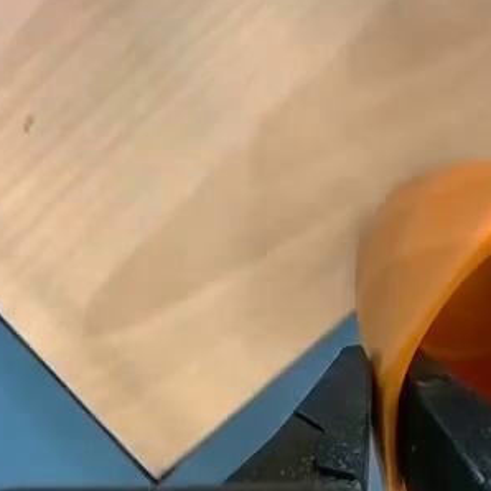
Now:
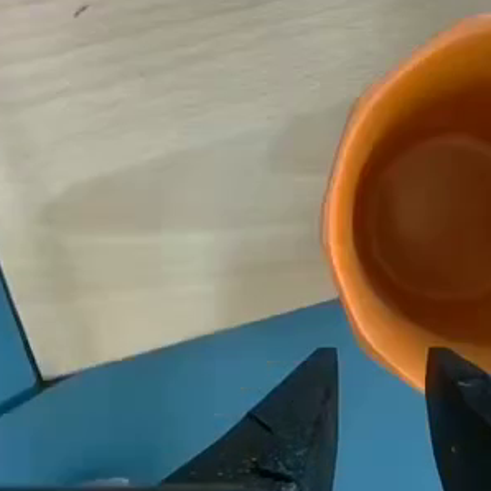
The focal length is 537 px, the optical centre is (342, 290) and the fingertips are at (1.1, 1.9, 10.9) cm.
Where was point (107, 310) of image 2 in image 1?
[176, 392]
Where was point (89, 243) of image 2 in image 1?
[130, 335]
